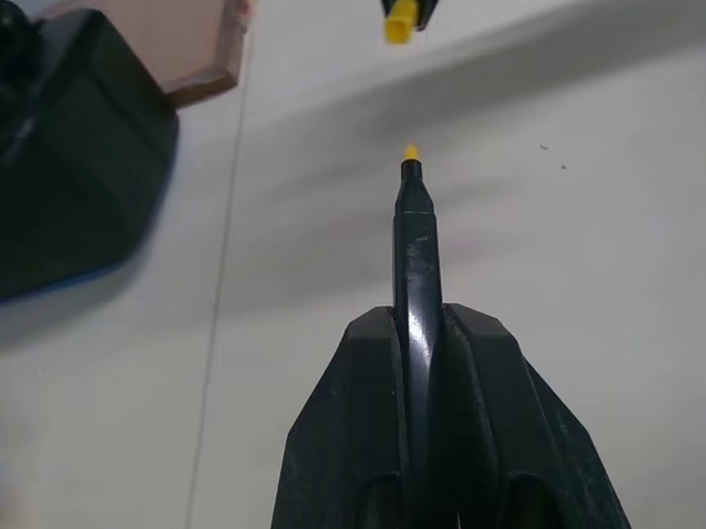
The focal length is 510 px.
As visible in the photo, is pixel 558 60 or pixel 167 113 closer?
pixel 558 60

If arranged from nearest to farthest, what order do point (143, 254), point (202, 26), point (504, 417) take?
point (504, 417)
point (143, 254)
point (202, 26)

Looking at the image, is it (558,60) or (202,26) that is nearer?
(558,60)

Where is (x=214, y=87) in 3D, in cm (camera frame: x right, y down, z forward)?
(-12.1, -15.4, 45.1)

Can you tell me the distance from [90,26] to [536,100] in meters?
0.314

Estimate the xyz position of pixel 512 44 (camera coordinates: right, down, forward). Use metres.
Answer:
(0.106, -0.147, 0.337)

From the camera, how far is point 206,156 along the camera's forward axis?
0.411 meters

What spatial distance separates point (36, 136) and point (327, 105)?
189mm

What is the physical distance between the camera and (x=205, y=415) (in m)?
0.277

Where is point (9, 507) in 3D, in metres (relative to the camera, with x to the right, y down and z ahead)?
(-0.202, 0.144, 0.297)

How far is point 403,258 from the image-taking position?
98 millimetres

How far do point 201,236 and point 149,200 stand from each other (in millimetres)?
53

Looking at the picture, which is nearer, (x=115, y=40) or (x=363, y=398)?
(x=363, y=398)

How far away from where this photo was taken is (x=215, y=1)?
52.0 cm

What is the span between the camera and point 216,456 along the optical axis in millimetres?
260

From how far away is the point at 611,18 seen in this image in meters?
0.316

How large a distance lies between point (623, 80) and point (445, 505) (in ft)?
0.966

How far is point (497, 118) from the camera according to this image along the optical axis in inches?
12.10

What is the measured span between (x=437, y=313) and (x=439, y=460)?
0.026m

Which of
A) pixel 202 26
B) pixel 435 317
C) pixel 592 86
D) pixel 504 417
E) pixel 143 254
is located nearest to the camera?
pixel 504 417

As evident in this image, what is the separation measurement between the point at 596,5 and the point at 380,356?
0.348m

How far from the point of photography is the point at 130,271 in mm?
371

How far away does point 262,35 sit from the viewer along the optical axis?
1.557ft
